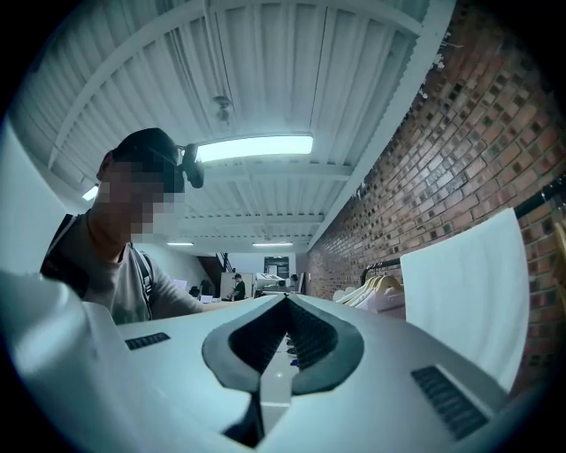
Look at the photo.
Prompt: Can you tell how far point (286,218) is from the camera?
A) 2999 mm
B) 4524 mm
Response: A)

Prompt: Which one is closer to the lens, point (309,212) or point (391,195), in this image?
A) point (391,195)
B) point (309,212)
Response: A)

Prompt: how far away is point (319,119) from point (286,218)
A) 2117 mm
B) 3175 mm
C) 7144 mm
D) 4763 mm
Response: A)

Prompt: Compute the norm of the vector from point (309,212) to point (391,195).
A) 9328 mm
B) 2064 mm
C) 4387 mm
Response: B)

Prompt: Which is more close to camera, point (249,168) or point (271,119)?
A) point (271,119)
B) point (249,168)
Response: A)

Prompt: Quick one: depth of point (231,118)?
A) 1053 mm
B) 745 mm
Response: A)

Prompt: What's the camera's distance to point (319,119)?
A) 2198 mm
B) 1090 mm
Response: B)

